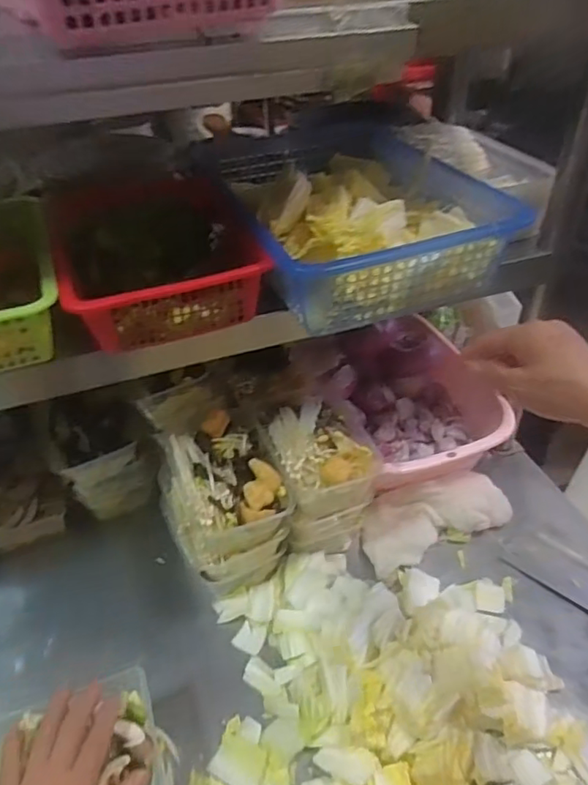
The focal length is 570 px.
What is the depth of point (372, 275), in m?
0.592
